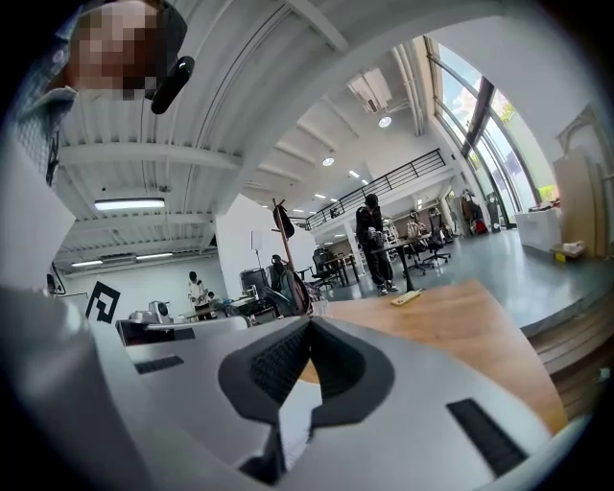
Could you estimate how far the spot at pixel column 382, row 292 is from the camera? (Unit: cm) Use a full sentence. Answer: The camera is separated from the spot at pixel column 382, row 292 by 206.3 cm.
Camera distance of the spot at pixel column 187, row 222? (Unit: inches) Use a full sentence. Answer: From the viewpoint of this photo, the spot at pixel column 187, row 222 is 103.7 in away.
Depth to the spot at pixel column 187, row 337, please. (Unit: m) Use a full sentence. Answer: The spot at pixel column 187, row 337 is at a depth of 0.098 m.
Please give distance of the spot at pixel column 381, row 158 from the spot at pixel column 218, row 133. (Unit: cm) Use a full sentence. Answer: distance from the spot at pixel column 381, row 158 to the spot at pixel column 218, row 133 is roughly 542.1 cm
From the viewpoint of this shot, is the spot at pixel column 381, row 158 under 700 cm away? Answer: yes
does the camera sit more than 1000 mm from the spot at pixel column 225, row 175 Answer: yes
